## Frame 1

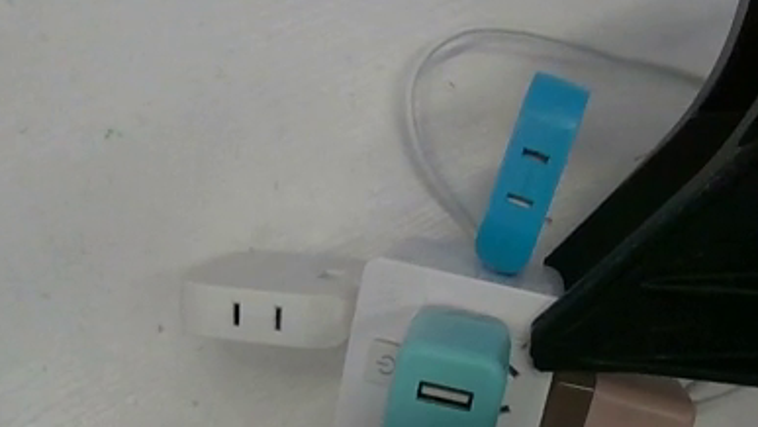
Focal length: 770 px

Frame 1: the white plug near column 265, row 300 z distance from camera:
220 mm
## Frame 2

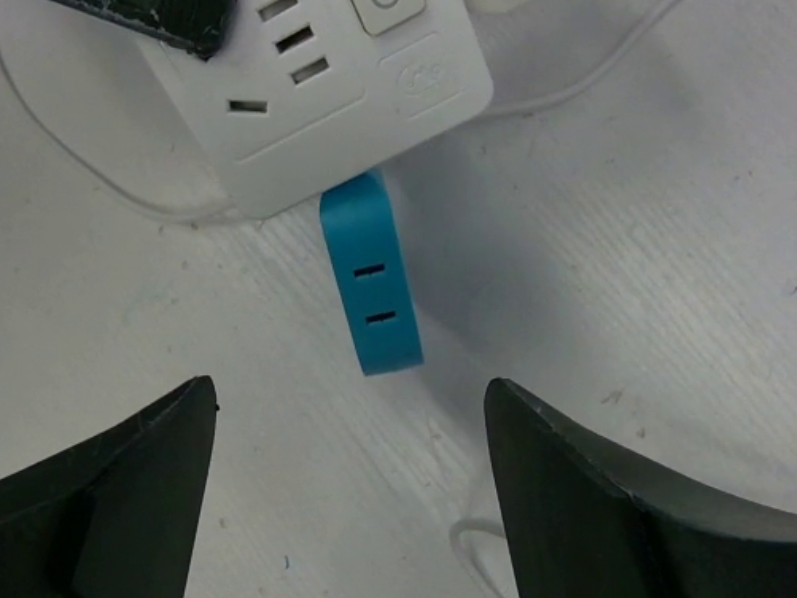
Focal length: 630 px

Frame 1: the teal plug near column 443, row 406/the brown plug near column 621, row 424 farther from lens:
the brown plug
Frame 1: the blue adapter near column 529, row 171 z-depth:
203 mm
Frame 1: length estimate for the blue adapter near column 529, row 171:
55 mm
